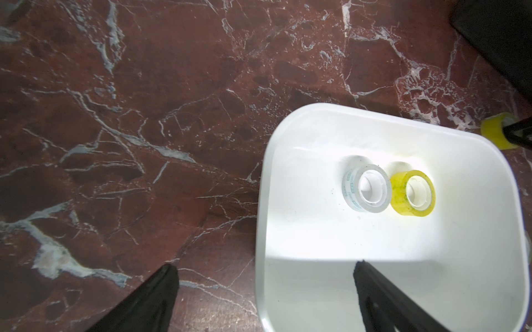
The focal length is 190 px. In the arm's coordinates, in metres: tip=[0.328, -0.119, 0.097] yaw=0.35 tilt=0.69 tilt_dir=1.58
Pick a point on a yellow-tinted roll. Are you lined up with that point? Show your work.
Yellow-tinted roll: pixel (397, 196)
Going straight down, the gripper lands at: (241, 238)
Offset right in the image: about 0.171 m
Offset up in the image: about 0.037 m
Image right, in the arm's axes = (cos(yaw), sin(yaw)) = (cos(0.35), sin(0.35)) = (0.939, 0.343)
Image up, in the arm's axes = (-sin(yaw), cos(yaw)) = (-0.343, 0.939)
Move = offset right * image right + offset up * image up = 0.171 * (0.939, 0.343) + 0.037 * (-0.343, 0.939) = (0.148, 0.093) m
New position = tip + move = (0.328, -0.119) + (0.148, 0.093) = (0.476, -0.026) m
Distance to move = sqrt(0.148^2 + 0.093^2) = 0.175 m
Lined up (within 0.02 m)? 0.175 >= 0.02, so no
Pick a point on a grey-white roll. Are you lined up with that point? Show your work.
Grey-white roll: pixel (350, 184)
Going straight down, the gripper lands at: (241, 238)
Offset right in the image: about 0.111 m
Offset up in the image: about 0.049 m
Image right, in the arm's axes = (cos(yaw), sin(yaw)) = (cos(0.35), sin(0.35)) = (0.939, 0.343)
Image up, in the arm's axes = (-sin(yaw), cos(yaw)) = (-0.343, 0.939)
Move = offset right * image right + offset up * image up = 0.111 * (0.939, 0.343) + 0.049 * (-0.343, 0.939) = (0.087, 0.084) m
New position = tip + move = (0.328, -0.119) + (0.087, 0.084) = (0.415, -0.035) m
Distance to move = sqrt(0.087^2 + 0.084^2) = 0.121 m
Lined up (within 0.02 m)? 0.121 >= 0.02, so no
